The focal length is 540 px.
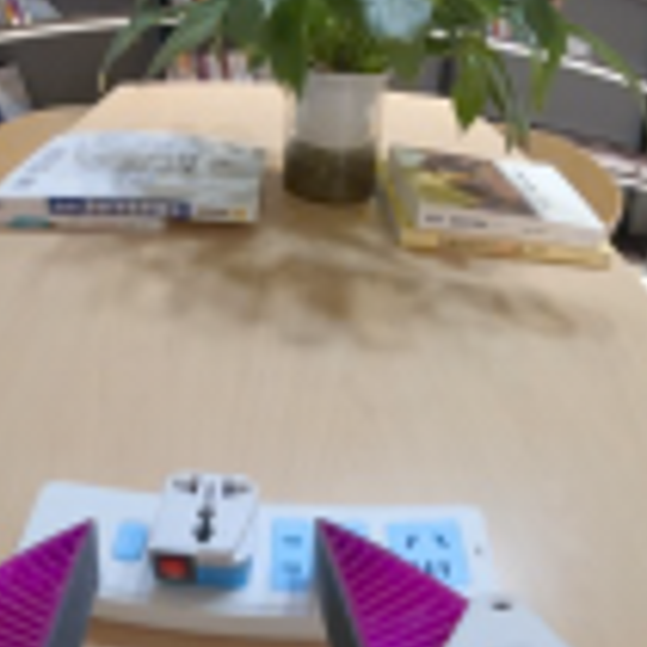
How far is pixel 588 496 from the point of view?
0.272 metres

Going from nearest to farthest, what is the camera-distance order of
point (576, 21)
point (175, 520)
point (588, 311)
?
point (175, 520) → point (588, 311) → point (576, 21)

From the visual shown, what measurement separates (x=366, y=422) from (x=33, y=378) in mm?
202

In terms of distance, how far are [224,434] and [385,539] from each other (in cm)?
11.3

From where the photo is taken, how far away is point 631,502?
0.268 metres

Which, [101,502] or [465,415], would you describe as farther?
[465,415]

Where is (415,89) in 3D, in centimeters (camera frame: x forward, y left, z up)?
(195.1, -39.8, 89.6)

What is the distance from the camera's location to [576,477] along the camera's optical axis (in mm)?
282

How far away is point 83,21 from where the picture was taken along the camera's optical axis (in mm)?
1463

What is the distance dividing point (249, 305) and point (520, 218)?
0.854 ft

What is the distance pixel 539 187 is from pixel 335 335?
315 mm

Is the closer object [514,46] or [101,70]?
[514,46]

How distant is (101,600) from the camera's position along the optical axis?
0.174 metres

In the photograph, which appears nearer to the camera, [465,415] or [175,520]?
[175,520]

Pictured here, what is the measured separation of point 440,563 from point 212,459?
13.0 cm

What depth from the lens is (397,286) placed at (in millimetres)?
417

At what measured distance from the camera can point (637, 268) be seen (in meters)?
2.112

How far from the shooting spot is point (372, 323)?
37.6 centimetres

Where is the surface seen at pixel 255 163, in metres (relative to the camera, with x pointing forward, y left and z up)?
(0.522, 0.063, 0.161)

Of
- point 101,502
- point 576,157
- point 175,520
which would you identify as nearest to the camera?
point 175,520

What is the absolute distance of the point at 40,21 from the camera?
151.2cm

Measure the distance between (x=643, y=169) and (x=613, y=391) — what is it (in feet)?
6.752

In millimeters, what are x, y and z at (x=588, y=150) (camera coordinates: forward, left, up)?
(1890, -1103, 664)
